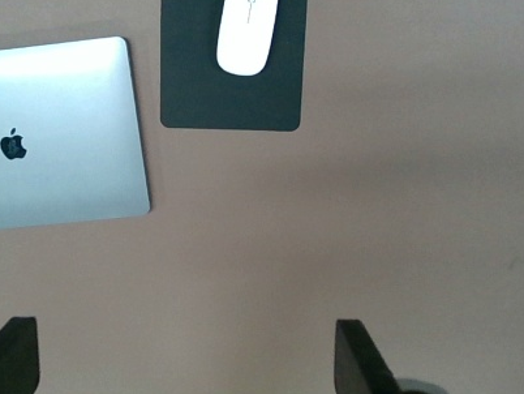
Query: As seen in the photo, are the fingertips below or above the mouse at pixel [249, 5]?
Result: below
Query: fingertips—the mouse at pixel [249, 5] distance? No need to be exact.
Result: 45 centimeters
